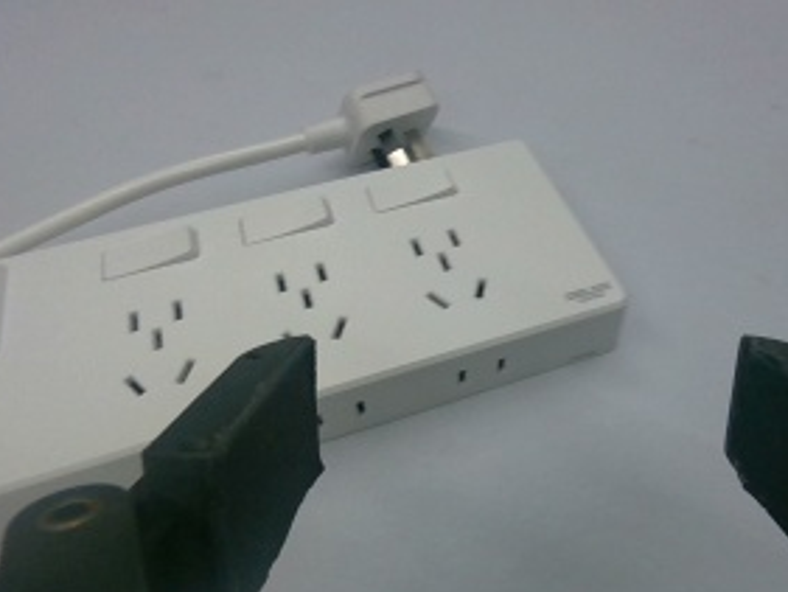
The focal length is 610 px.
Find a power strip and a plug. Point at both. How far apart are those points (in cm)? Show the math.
Power strip: at (424, 262), depth: about 19.5 cm
Plug: at (379, 127), depth: about 23.4 cm
Difference across the image: about 6.0 cm
Depth difference = 23.4 - 19.5 = 3.9 cm
Total distance = sqrt(difference across the image^2 + depth difference^2) = sqrt(6.0^2 + 3.9^2) = 7.2 cm
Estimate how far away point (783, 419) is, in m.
0.084
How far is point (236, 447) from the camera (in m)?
0.070
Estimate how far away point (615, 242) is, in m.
0.234
